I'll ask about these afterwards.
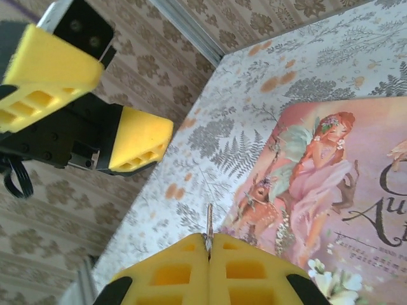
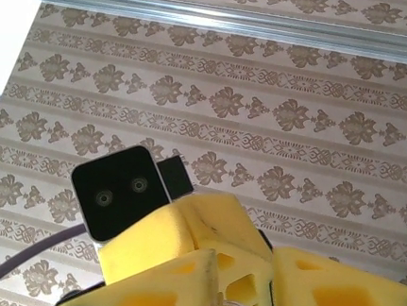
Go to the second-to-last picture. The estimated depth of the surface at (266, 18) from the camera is 60.7 centimetres.
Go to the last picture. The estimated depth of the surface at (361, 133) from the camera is 69.8 centimetres.
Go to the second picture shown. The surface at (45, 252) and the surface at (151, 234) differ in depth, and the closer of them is the surface at (151, 234).
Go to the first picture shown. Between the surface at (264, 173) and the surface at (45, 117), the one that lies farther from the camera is the surface at (264, 173).
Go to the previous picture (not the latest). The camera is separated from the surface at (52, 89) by 11.6 centimetres.
